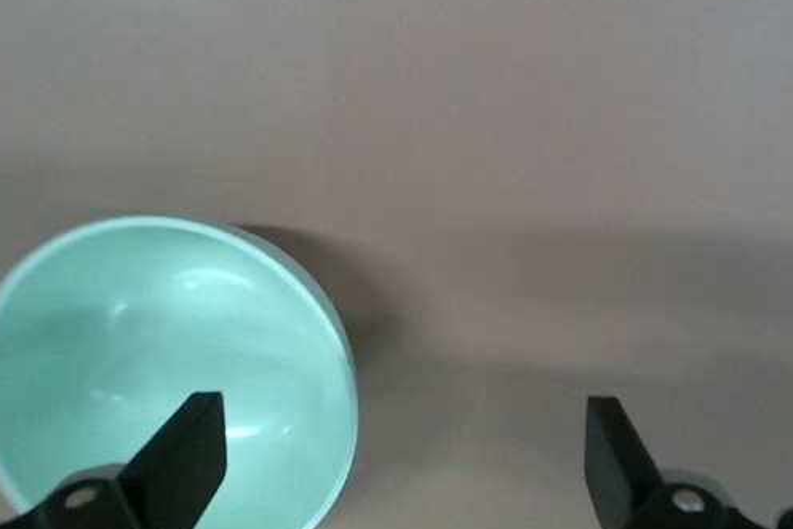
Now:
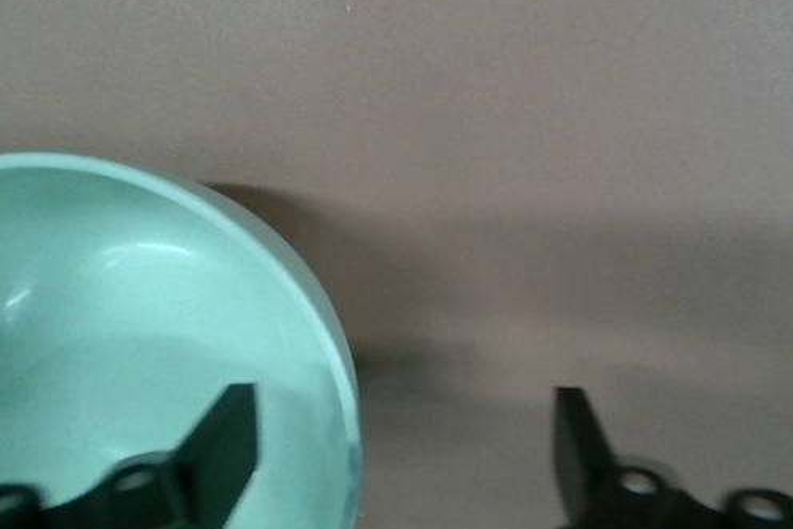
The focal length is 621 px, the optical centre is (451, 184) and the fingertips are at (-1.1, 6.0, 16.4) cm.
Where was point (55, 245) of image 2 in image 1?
[139, 273]
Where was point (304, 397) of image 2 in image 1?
[317, 380]
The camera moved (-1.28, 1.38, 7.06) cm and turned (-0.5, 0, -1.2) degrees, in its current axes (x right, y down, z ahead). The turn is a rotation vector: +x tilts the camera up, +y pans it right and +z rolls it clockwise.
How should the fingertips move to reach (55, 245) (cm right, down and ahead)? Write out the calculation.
Match in image 1: (139, 273)
Lens distortion: small
With the camera's turn undone = (139, 273) rotated by (0.5, 0, 1.2) degrees = (138, 261)
Shift in x = 138 - 55 = 83 px
Pixels from centre = 138 - 451 = -313 px
Depth = (focal length * move right - pixels from centre * move ahead) / shift = (621 * (-1.28) - (-313) * 7.06) / 83 = (-794.88 - (-2209.78)) / 83 = 1414.9 / 83 = 17.0 cm
Right of the camera ~ -11.0 cm
Down from the camera ~ 1.7 cm
From the fingertips = (right, down, depth) - fingertips = (-11.0, 1.7, 17.0) - (-1.1, 6.0, 16.4) = (-9.9, -4.3, 0.6) cm
Would closing now pinch that exact spot? no
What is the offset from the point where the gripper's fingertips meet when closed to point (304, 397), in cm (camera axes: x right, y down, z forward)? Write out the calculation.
Match in image 1: (317, 380)
Lens distortion: small
With the camera's turn undone = (317, 380) rotated by (0.5, 0, 1.2) degrees = (313, 371)
Shift in y = 371 - 397 = -26 px
Pixels from centre = 371 - 184 = 187 px
Depth = (focal length * move down - pixels from centre * move ahead) / shift = (621 * 1.38 - 187 * 7.06) / (-26) = (856.98 - 1320.22) / (-26) = -463.24 / (-26) = 17.8 cm
Right of the camera = (x - centre x) * depth / focal length = (304 - 451) * 17.8 / 621 = -4.2 cm
Down from the camera = (y - centre y) * depth / focal length = (397 - 184) * 17.8 / 621 = 6.1 cm
From the fingertips = (right, down, depth) - fingertips = (-4.2, 6.1, 17.8) - (-1.1, 6.0, 16.4) = (-3.1, 0.1, 1.4) cm
Would closing now pinch that exact spot? maybe
